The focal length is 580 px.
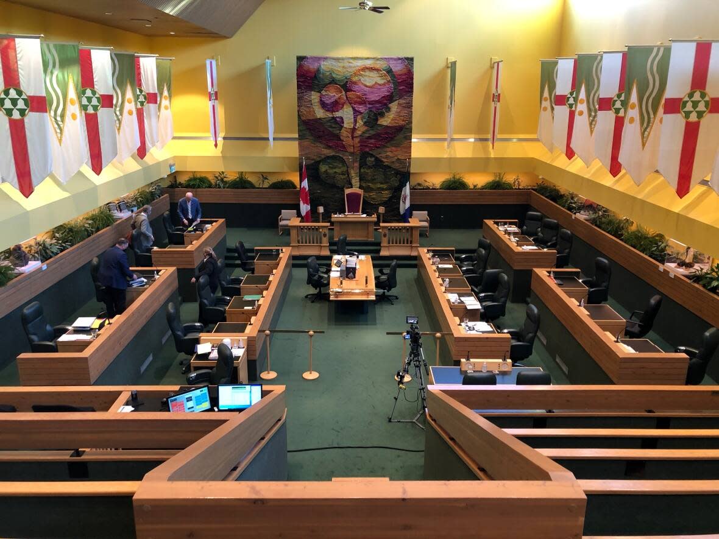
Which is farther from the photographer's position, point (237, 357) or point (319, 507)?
point (237, 357)

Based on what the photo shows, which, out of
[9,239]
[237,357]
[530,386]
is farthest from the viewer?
[9,239]

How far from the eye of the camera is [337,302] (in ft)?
34.9

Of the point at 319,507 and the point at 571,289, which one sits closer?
the point at 319,507

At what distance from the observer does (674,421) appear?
4746mm

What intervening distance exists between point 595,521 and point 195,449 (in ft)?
6.80

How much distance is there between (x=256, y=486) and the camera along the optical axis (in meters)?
2.11

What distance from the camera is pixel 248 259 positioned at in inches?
493

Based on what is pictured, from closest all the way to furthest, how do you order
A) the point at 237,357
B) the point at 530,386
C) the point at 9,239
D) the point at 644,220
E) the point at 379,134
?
the point at 530,386 → the point at 237,357 → the point at 9,239 → the point at 644,220 → the point at 379,134

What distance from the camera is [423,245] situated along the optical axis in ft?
47.4

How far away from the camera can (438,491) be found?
2.05 meters

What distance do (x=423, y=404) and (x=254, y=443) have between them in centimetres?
373

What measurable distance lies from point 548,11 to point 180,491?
16280 millimetres

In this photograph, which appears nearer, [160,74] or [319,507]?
[319,507]

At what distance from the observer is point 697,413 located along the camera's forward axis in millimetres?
4695

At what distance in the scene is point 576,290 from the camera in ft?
30.0

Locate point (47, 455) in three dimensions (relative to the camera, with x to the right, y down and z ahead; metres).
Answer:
(-1.87, 1.11, 3.45)

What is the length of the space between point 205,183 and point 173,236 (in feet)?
13.6

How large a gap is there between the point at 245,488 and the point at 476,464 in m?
1.59

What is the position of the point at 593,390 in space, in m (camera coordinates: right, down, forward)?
(1.88, 0.98, 4.65)

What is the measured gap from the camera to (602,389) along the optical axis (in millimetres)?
4672

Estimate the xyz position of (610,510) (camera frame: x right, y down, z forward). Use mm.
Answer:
(1287, 1239, 2961)

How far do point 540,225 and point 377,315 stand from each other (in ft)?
17.6
